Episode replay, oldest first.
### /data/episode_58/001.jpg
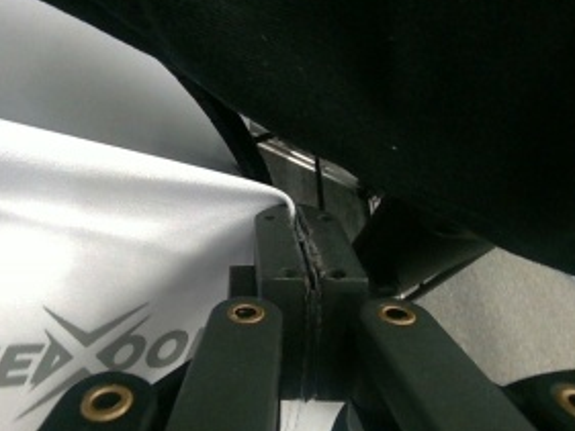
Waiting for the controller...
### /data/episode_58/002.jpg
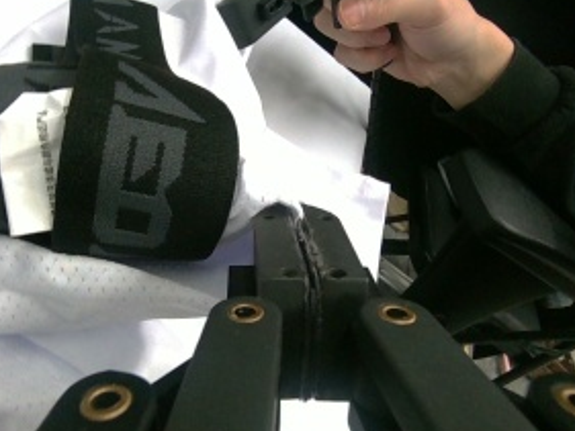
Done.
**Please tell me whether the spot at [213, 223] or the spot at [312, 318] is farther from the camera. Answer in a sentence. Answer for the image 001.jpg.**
Looking at the spot at [213, 223] and the spot at [312, 318], the one further back is the spot at [213, 223].

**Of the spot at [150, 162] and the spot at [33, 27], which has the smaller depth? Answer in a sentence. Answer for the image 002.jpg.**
The spot at [150, 162] and the spot at [33, 27] differ in depth, and the closer of them is the spot at [150, 162].

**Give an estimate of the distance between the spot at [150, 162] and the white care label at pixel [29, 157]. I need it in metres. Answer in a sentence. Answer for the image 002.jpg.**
distance from the spot at [150, 162] to the white care label at pixel [29, 157] is roughly 0.03 meters

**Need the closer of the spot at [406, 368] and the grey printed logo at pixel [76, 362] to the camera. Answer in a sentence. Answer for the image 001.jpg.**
Comparing the spot at [406, 368] with the grey printed logo at pixel [76, 362], the nearer to the camera is the spot at [406, 368].

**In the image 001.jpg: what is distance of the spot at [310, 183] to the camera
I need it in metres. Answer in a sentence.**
The spot at [310, 183] lies at roughly 1.34 meters from the camera.

